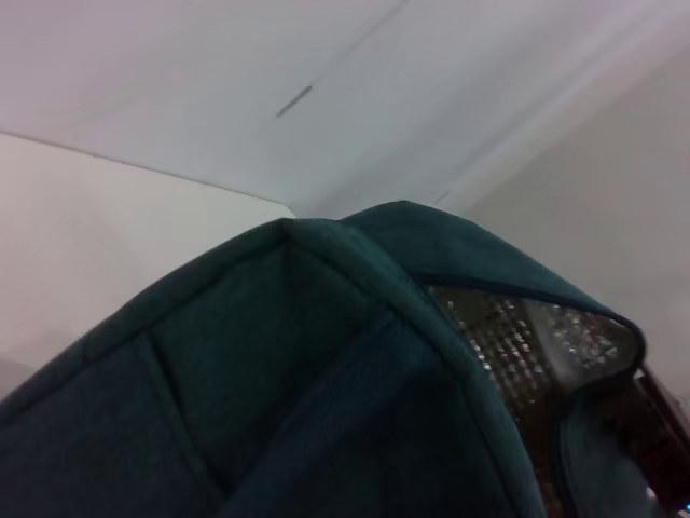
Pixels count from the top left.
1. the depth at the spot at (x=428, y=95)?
77.0cm
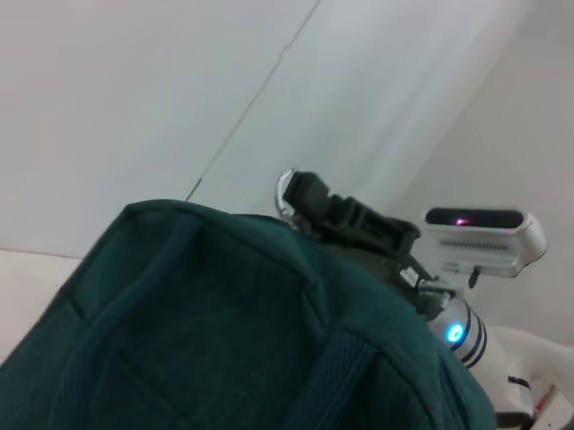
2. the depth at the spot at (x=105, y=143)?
54.5cm
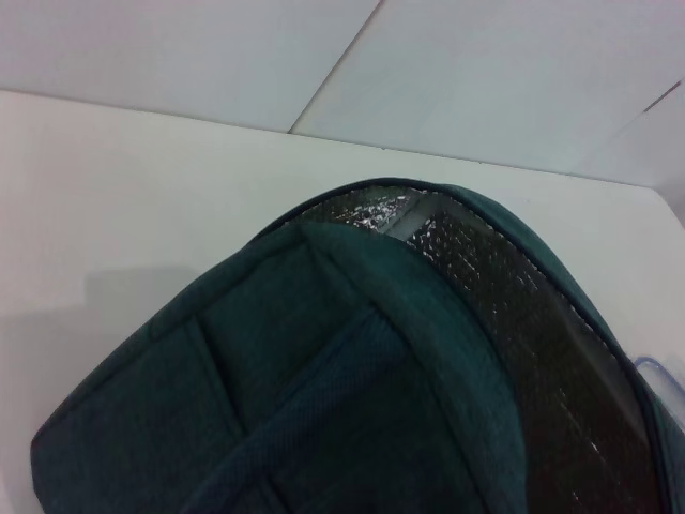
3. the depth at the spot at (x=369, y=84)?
48.0cm
